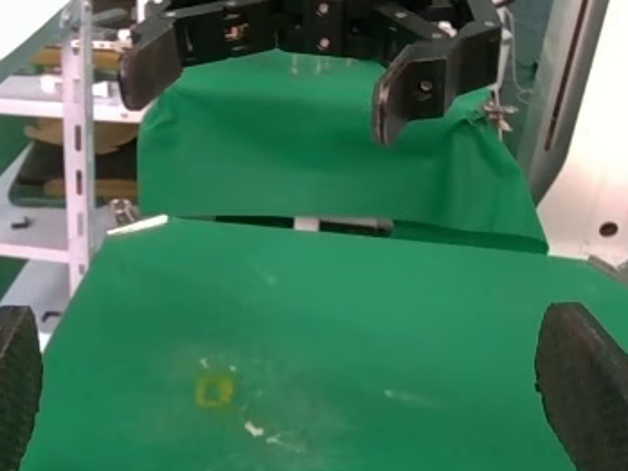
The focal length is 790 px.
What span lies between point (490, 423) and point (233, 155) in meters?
0.81

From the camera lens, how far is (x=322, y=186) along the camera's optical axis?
1.40 metres

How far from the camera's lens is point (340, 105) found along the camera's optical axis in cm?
133.0

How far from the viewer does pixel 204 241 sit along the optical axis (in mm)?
876

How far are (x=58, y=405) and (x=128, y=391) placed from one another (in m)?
0.06

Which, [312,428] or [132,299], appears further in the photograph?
[132,299]

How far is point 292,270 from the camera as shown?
0.84m

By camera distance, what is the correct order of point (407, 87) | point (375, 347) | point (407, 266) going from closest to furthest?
point (407, 87) → point (375, 347) → point (407, 266)

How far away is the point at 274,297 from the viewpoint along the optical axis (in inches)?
31.46

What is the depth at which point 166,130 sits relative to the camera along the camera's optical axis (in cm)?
135.1

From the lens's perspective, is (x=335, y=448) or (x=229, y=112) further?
(x=229, y=112)

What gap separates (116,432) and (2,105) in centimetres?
100.6

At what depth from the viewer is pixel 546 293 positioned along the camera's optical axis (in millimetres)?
860

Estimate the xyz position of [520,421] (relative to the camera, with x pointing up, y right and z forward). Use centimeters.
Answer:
(-16.1, 17.6, 68.7)

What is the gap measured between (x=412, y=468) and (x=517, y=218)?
0.82 metres

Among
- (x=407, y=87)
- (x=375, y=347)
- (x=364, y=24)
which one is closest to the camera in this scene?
(x=407, y=87)

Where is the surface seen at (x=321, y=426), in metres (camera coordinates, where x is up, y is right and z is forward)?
(-0.161, 0.005, 0.652)

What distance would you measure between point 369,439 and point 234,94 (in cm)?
80.2

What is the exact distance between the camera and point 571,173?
195.1 cm

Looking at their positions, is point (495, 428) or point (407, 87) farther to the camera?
point (495, 428)

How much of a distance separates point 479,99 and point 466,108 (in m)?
0.03

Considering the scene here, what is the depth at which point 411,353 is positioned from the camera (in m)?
0.75

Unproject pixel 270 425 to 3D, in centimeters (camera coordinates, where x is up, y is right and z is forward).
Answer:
(-15.9, -3.7, 64.8)
